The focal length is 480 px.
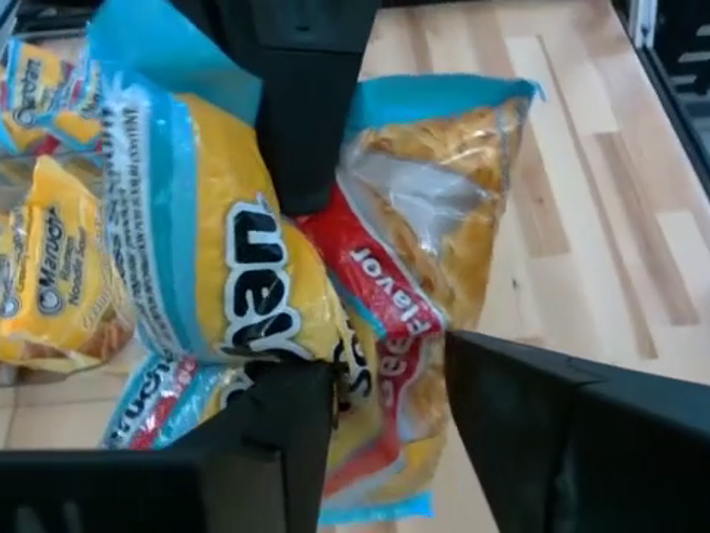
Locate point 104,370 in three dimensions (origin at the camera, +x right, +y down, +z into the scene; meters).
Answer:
(-0.204, 0.085, 0.382)

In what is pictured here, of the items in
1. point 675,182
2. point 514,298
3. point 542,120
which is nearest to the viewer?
point 514,298

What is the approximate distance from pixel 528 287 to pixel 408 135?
1.113 ft

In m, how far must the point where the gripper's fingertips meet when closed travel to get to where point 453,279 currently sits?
0.03

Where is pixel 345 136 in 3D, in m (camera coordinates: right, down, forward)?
(-0.002, -0.031, 0.115)

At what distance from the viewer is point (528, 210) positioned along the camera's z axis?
46.0 centimetres

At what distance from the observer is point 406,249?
0.367 ft

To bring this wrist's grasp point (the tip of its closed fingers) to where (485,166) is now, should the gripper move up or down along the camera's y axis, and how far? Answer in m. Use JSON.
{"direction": "up", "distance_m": 0.045}

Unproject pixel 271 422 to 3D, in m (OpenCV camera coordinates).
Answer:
(-0.011, 0.021, 0.064)

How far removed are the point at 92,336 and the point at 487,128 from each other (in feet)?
1.10

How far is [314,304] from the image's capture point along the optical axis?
0.09 metres

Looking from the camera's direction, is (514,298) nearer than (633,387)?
No

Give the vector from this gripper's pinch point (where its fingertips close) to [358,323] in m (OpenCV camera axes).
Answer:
(-0.007, -0.008, -0.006)

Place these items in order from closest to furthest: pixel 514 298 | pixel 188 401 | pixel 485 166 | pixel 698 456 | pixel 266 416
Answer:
pixel 698 456, pixel 266 416, pixel 188 401, pixel 485 166, pixel 514 298

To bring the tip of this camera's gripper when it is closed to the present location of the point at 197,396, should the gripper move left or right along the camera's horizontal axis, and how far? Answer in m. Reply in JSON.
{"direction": "left", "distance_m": 0.039}

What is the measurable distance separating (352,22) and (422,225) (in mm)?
48

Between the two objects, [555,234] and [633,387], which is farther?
[555,234]

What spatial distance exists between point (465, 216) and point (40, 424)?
41.1 cm

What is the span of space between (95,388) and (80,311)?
0.286 ft

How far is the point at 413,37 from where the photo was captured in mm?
589

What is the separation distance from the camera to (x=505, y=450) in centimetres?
7.7

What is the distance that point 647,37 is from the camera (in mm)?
568

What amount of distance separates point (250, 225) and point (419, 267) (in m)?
0.04

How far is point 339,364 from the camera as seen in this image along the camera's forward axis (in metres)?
0.10

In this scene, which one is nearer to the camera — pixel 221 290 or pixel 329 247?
pixel 221 290

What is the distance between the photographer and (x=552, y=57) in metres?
0.56

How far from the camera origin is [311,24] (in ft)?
0.33
